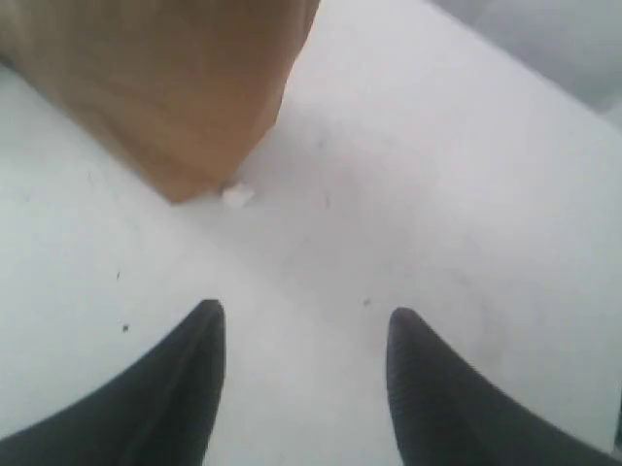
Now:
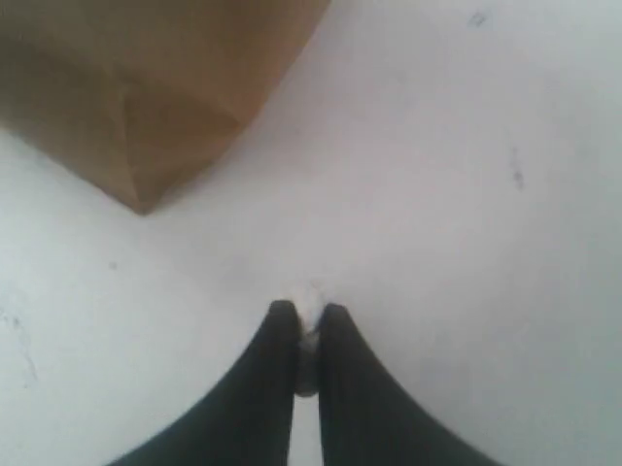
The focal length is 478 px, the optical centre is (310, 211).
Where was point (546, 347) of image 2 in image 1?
[319, 273]
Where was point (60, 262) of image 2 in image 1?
[154, 224]
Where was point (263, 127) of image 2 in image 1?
[230, 185]
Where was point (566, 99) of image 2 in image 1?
[343, 189]
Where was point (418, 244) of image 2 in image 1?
[281, 234]
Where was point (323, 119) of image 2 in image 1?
[253, 185]
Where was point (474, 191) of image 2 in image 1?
[304, 218]
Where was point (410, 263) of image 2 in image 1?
[278, 240]
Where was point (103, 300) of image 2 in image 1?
[168, 239]
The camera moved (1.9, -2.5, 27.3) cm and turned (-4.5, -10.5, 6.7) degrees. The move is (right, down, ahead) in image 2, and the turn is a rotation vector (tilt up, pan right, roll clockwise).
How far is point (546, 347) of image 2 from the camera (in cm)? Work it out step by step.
Match in image 1: (319, 273)
Lens distortion: small
Without the rotation = (319, 273) rotated by (4.5, 10.5, -6.7) degrees = (413, 229)
Parallax in x = 413 - 546 = -133 px
Pixels from centre = 413 - 310 = 103 px
Depth = (focal length × move right - pixels from centre × move ahead) / parallax = (478 × 1.9 - 103 × 27.3) / (-133) = (908.2 - 2811.9) / (-133) = -1903.7 / (-133) = 14.3 cm
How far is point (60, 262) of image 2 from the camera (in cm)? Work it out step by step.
Match in image 1: (154, 224)
Lens distortion: small
Without the rotation = (154, 224) rotated by (4.5, 10.5, -6.7) degrees = (247, 199)
Parallax in x = 247 - 60 = 187 px
Pixels from centre = 247 - 310 = -63 px
Depth = (focal length × move right - pixels from centre × move ahead) / parallax = (478 × 1.9 - (-63) × 27.3) / 187 = (908.2 - (-1719.9)) / 187 = 2628.1 / 187 = 14.1 cm
